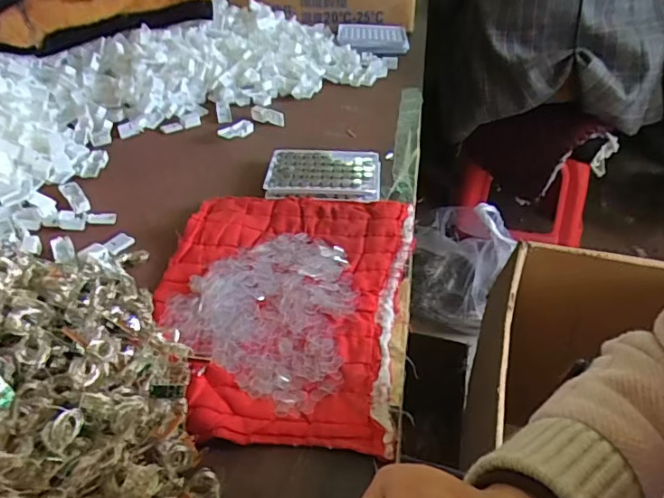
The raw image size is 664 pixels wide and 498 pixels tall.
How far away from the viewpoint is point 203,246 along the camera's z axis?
0.530 m

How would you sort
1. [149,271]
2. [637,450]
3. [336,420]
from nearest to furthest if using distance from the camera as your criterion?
[637,450] < [336,420] < [149,271]

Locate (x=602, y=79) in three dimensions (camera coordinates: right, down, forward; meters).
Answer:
(0.602, -0.378, 1.180)

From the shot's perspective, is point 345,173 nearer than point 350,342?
No

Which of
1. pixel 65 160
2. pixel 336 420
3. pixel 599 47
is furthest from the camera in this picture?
pixel 599 47

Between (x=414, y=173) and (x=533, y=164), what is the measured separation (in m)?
0.713

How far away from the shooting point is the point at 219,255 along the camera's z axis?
20.61 inches

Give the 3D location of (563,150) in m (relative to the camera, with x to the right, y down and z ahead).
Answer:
(0.541, -0.231, 1.243)

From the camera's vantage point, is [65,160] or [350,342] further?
[65,160]

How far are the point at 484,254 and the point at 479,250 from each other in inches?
0.85

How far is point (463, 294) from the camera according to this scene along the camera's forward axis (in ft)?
4.499

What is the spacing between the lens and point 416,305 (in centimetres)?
141.3

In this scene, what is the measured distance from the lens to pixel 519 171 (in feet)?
4.174

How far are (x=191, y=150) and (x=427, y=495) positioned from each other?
622 millimetres

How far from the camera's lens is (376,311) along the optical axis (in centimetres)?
46.0

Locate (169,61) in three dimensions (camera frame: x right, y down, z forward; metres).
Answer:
(-0.253, -0.293, 0.830)

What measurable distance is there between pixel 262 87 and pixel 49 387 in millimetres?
649

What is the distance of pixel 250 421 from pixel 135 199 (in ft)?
1.147

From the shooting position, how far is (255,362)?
41.4 centimetres

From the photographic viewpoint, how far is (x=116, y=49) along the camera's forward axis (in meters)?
0.810

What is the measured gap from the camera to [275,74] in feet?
2.880

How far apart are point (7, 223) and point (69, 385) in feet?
1.057

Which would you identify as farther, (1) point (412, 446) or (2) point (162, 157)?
(1) point (412, 446)
